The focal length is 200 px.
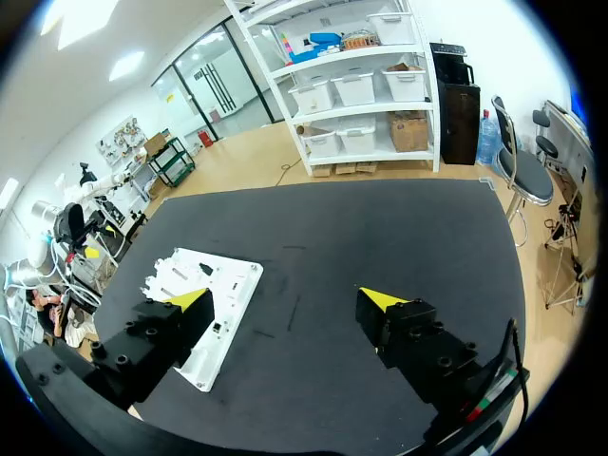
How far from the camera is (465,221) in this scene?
0.25 meters

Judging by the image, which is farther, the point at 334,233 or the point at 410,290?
the point at 334,233

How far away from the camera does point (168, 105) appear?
9.846 feet

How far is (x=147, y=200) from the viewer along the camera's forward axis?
10.107ft

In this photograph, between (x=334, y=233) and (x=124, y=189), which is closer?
(x=334, y=233)

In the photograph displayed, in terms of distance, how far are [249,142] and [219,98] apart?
1.13 meters

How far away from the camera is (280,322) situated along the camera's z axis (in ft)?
0.90

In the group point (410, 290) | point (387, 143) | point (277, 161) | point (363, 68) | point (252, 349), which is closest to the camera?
point (410, 290)

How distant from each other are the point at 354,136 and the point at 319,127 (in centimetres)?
28.2

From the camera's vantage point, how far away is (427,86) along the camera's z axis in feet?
2.81

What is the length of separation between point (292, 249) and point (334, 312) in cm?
14.4

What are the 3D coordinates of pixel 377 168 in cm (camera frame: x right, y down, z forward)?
(65.1, -41.3, 141.6)

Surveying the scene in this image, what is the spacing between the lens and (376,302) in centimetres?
8.7

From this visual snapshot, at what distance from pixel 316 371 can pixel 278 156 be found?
209.2 centimetres

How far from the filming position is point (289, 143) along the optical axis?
87.41 inches

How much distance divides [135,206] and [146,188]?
47.8cm

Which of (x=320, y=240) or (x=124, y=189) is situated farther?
(x=124, y=189)

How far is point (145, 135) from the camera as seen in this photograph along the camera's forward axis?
2901 mm

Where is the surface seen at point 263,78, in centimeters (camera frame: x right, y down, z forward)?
(-44.9, -220.4, 248.3)

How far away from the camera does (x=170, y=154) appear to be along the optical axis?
2811mm

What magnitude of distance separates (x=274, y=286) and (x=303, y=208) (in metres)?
0.18

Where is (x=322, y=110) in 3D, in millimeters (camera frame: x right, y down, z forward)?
(205, -775, 1234)

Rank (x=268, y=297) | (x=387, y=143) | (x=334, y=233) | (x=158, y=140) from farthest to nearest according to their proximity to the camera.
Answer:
1. (x=158, y=140)
2. (x=387, y=143)
3. (x=334, y=233)
4. (x=268, y=297)
